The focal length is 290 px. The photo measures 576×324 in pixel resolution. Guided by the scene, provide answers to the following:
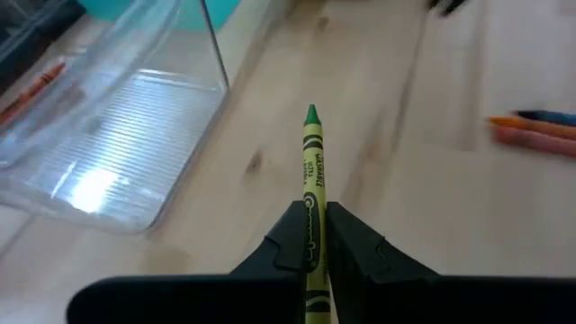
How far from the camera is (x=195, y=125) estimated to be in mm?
217

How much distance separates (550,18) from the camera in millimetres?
213

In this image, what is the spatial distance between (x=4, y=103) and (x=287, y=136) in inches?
10.77

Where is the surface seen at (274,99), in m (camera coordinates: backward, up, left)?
(-0.218, 0.049, 0.012)

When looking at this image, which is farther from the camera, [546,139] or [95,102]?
[95,102]

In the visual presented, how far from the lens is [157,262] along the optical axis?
0.17 m

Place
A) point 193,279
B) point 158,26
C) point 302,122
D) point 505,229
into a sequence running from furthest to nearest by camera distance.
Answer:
1. point 158,26
2. point 302,122
3. point 505,229
4. point 193,279

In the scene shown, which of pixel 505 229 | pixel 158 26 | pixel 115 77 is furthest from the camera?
pixel 158 26

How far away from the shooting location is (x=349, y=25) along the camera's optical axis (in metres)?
0.24

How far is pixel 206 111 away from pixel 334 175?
0.11m

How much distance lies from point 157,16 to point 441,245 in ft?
1.07

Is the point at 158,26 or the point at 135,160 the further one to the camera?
the point at 158,26

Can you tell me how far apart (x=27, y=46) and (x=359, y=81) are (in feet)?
1.09

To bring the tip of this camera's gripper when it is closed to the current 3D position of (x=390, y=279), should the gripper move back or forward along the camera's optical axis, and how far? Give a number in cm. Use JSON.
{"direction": "back", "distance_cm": 5.4}

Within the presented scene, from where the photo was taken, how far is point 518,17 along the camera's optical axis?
21.9 centimetres

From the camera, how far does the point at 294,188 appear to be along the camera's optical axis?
0.18 m

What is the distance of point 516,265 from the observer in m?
0.14

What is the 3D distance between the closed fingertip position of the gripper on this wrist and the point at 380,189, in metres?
0.07

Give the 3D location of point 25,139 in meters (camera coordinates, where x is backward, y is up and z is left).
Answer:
(-0.239, 0.021, 0.220)

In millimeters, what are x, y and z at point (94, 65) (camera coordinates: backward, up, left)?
(-275, 95, 186)

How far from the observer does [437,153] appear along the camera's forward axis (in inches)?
6.93

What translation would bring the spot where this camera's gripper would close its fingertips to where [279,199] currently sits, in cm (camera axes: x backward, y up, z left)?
(-6.8, -0.2, 1.7)

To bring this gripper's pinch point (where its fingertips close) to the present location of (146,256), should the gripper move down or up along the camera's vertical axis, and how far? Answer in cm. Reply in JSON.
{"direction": "down", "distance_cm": 3.6}

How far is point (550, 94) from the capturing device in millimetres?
183

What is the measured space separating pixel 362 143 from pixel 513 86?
0.354 ft

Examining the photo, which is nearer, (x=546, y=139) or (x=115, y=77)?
(x=546, y=139)

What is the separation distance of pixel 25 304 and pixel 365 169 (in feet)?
0.72
